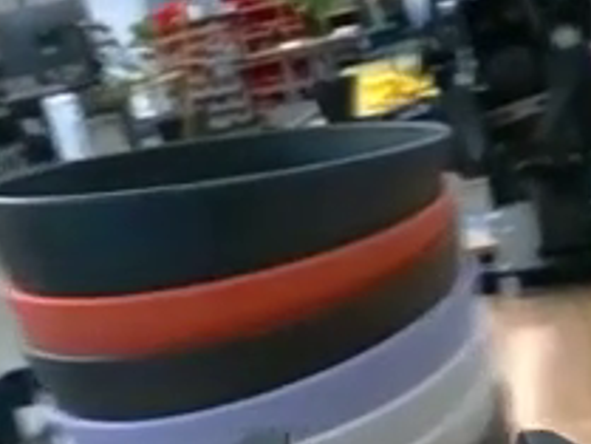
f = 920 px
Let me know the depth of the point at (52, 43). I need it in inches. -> approximately 218.3 inches
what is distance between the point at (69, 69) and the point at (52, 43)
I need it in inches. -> approximately 6.7 inches
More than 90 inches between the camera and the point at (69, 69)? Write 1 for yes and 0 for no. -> 1
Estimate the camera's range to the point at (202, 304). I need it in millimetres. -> approximately 236 millimetres
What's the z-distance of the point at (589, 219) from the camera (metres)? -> approximately 0.732 metres
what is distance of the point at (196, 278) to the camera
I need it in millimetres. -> approximately 234 millimetres
